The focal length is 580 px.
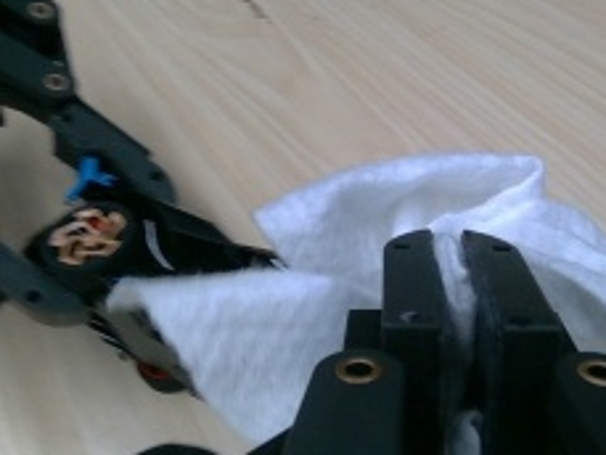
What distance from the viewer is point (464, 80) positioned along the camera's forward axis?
0.271 metres

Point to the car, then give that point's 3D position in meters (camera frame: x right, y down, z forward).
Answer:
(146,257), at (-0.037, 0.007, 0.146)

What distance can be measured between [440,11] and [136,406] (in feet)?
0.829

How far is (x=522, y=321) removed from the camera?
0.070 metres

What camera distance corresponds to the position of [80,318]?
14.8cm

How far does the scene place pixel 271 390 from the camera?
0.105 metres

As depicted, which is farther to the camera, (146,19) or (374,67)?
(146,19)

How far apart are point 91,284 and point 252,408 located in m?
0.056

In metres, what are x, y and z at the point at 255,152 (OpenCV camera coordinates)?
(-0.019, -0.032, 0.255)

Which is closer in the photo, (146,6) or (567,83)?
(567,83)

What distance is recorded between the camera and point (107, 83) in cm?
30.0

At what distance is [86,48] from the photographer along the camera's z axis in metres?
0.325

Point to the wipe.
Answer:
[279, 326]

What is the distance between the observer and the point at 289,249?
12.0 centimetres

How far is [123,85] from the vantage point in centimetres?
29.8

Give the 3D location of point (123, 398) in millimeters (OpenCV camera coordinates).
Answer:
(-54, 53, 186)

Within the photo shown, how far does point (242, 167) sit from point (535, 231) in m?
0.166

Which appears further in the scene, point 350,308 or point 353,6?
point 353,6

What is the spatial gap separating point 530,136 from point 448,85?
0.050 meters
